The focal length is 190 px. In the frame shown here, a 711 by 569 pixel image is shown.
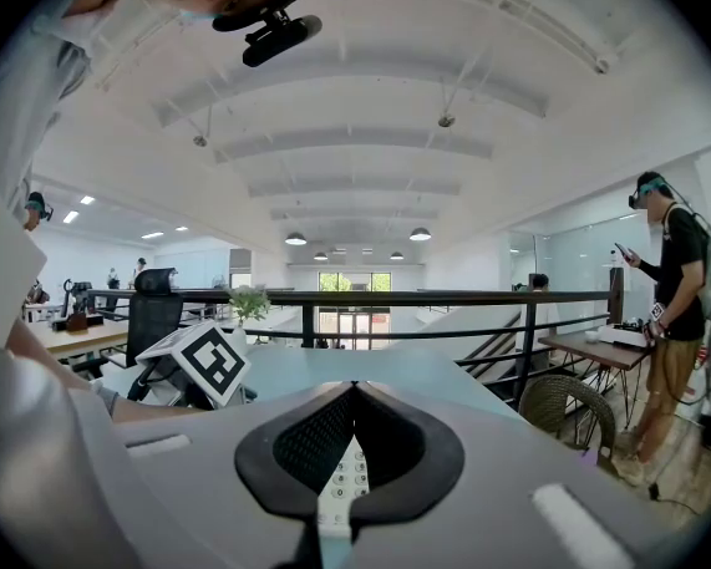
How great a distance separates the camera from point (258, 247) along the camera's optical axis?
540.4 centimetres

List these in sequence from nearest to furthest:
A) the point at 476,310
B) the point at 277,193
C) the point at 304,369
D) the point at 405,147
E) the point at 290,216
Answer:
the point at 304,369
the point at 476,310
the point at 405,147
the point at 277,193
the point at 290,216

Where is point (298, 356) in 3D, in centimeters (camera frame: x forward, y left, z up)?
(75.0, 24.5, -30.8)

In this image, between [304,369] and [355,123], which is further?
[355,123]

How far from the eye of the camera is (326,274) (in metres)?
6.268

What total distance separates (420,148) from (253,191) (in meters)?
4.143

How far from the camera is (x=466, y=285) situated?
14.701 feet

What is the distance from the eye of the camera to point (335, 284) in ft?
20.446

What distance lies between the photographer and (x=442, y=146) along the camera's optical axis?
9.399ft

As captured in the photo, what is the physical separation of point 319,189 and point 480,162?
12.234 feet

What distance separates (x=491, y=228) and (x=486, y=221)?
25.7 centimetres

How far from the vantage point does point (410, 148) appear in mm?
3113

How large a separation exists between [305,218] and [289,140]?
2.755m

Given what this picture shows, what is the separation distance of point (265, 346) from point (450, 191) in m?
5.263

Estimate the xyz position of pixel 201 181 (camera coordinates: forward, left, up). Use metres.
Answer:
(3.032, 3.251, 2.221)

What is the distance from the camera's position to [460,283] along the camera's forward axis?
4.763 metres

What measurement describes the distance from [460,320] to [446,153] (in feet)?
10.492

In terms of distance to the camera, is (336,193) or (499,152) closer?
(499,152)

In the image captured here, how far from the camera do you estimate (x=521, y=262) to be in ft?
12.898

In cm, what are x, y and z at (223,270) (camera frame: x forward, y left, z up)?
(516.6, 412.3, 45.7)

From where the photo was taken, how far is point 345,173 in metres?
4.127

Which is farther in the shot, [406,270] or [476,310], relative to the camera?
[406,270]

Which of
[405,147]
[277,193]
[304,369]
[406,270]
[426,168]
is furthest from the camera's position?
[406,270]
